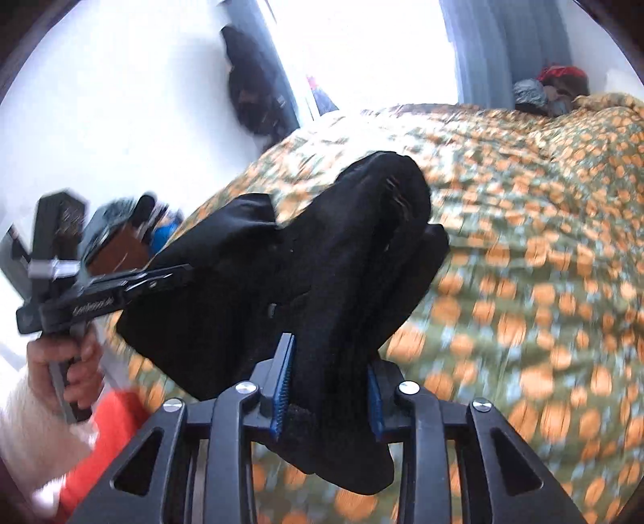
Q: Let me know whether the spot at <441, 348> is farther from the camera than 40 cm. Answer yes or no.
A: no
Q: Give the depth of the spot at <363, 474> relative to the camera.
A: ~10.3 cm
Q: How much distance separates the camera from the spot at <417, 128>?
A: ~87.4 cm
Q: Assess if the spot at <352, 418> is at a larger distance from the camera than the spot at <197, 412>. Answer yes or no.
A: yes
